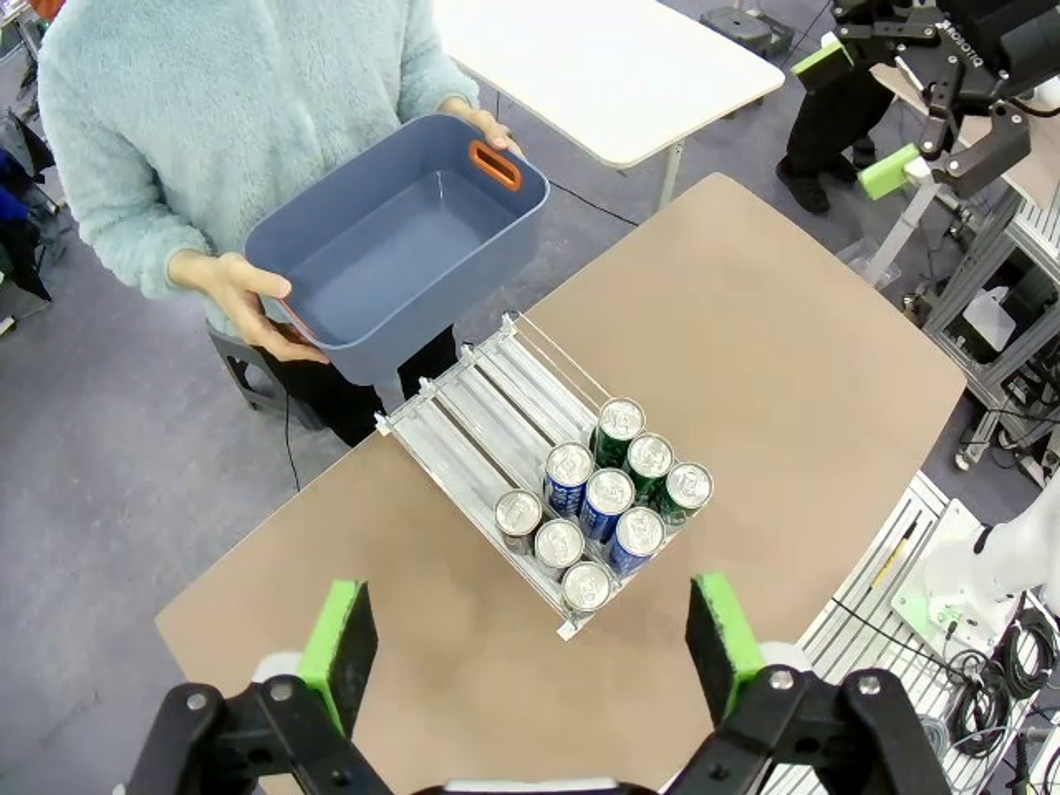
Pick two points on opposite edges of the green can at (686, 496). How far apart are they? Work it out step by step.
Real size ≈ 4.8 cm
Endpoints: (667, 478), (699, 509)
Size in the image = sqrt((699 - 667)^2 + (509 - 478)^2) = 45 px
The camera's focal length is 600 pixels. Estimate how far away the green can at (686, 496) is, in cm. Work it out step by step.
Distance from the camera = focal length * real size / size in the image = 600 * 4.8 / 45 = 64.0 cm
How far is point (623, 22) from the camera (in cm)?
125.6
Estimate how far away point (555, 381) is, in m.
0.82
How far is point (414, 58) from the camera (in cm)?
68.1
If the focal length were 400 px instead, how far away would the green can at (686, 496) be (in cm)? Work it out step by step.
Distance from the camera = focal length * real size / size in the image = 400 * 4.8 / 45 = 42.7 cm
